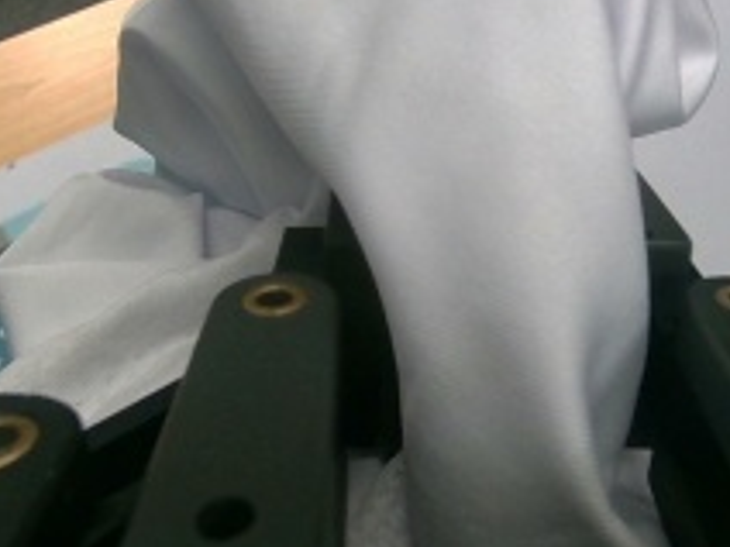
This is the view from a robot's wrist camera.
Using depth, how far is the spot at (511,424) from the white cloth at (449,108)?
Approximately 1.4 inches
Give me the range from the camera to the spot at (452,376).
Approximately 3.1 inches
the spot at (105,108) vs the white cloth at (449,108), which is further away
The spot at (105,108)
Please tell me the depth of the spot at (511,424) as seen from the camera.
Approximately 3.1 inches
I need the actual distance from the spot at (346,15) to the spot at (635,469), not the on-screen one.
Approximately 2.5 inches
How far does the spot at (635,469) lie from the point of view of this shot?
Approximately 3.4 inches
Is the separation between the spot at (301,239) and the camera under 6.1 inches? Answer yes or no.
Yes
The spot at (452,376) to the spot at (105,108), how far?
Approximately 15.2 inches
